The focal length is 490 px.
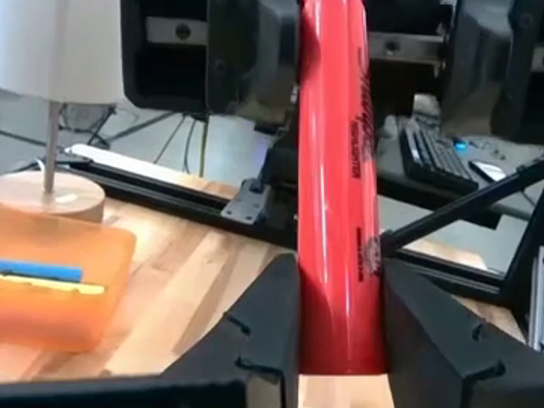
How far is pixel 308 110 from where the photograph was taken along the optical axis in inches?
4.58

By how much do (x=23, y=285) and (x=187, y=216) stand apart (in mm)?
327

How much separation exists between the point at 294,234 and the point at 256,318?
2.068 ft

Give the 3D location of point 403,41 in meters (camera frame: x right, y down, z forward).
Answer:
(0.049, -0.060, 0.177)

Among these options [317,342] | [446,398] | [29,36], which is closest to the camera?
[446,398]

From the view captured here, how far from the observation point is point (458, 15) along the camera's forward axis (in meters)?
0.148

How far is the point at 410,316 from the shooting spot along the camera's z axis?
8.3 centimetres

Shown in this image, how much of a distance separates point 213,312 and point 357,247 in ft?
1.484

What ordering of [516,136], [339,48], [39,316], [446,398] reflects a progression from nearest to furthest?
[446,398] < [339,48] < [516,136] < [39,316]

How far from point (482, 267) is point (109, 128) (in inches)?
121.86

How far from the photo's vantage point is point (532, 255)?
651mm

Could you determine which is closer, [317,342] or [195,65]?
[317,342]

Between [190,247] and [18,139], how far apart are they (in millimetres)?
2936

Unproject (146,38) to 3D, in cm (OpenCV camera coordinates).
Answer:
(-4.7, -6.3, 18.6)

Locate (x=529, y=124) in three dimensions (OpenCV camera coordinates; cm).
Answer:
(9.7, -3.0, 17.6)

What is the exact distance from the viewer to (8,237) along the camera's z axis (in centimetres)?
53.9

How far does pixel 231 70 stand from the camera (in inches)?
6.18

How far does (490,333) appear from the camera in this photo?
0.229ft

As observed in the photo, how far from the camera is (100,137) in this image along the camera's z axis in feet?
10.699

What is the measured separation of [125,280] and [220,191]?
340 mm

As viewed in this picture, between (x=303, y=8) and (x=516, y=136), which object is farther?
(x=516, y=136)

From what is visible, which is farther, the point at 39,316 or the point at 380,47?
the point at 39,316

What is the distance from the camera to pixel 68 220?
1.725ft
